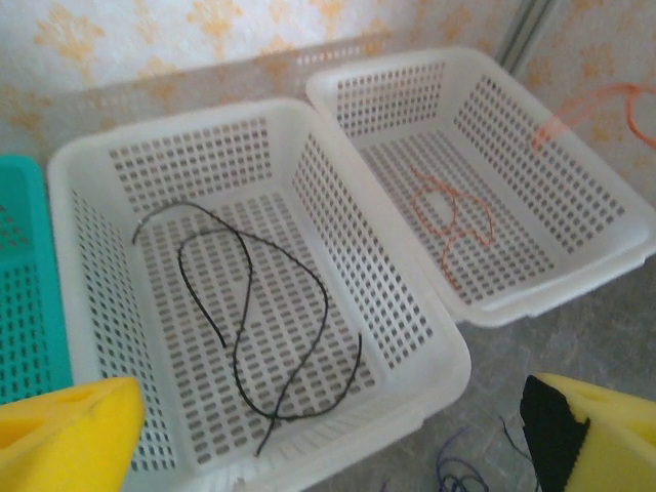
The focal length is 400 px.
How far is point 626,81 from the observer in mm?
554

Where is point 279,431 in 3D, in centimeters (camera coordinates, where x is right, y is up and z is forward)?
(-3.8, -16.0, 34.9)

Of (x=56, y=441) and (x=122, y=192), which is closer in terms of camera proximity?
(x=56, y=441)

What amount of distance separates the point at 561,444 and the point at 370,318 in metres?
0.32

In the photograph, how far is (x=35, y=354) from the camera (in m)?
0.37

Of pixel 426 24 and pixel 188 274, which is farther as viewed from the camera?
pixel 426 24

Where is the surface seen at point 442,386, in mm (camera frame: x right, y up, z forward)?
(85, -100, 287)

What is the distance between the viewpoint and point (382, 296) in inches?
14.66

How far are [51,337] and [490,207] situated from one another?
484mm

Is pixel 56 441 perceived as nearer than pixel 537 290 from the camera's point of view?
Yes

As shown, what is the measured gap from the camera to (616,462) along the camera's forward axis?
0.06 metres

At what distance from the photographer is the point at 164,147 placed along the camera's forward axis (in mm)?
413

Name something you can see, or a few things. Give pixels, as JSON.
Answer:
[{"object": "black cable", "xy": [323, 305]}]

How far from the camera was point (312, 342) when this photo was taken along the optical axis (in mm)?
397

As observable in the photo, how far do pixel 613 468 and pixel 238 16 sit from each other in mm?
493

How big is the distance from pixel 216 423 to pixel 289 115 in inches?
12.50

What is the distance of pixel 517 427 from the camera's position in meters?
0.38

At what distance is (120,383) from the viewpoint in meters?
0.09
